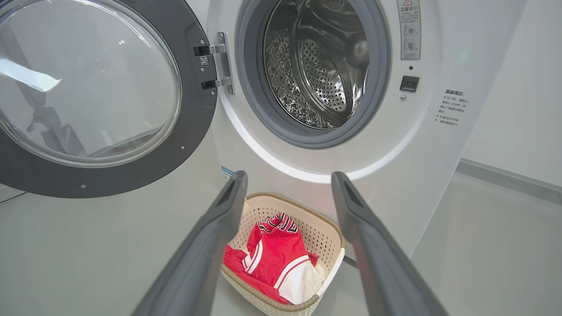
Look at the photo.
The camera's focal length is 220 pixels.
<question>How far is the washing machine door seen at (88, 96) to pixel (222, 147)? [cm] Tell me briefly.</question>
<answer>Somewhere around 29.4 centimetres.</answer>
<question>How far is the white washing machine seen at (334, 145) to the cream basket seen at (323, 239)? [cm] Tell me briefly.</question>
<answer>Somewhere around 21.5 centimetres.</answer>
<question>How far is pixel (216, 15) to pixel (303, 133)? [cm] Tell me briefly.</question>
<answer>Somewhere around 26.8 centimetres.</answer>
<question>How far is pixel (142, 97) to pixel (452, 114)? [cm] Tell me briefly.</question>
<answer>Somewhere around 46.5 centimetres.</answer>
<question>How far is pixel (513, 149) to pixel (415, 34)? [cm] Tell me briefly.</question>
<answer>Somewhere around 72.6 centimetres.</answer>
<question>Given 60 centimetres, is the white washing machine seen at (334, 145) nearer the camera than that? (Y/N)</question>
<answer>Y</answer>
